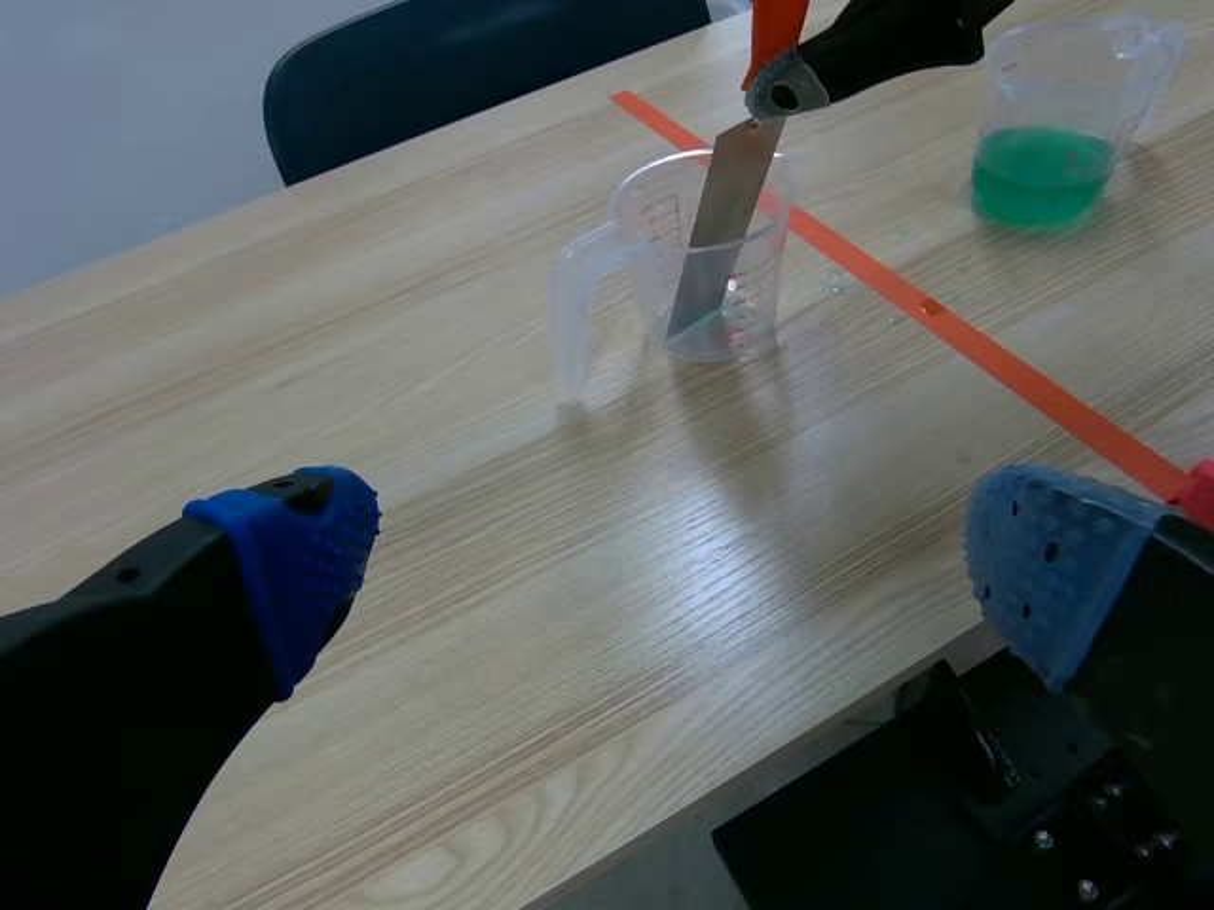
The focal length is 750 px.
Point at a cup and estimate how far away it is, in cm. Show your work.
Location: (668, 207)
Edge pixels: (645, 165), (692, 361)
Size in pixels = sqrt((692 - 645)^2 + (361 - 165)^2) = 202 px
Physical size: about 10.7 cm
Depth = focal length * physical size / size in pixels = 750 * 10.7 / 202 = 39.7 cm
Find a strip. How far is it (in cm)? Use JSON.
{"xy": [1127, 454], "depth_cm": 34.0}
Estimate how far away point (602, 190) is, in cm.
55.1
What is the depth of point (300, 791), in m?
0.297
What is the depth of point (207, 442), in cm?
43.8
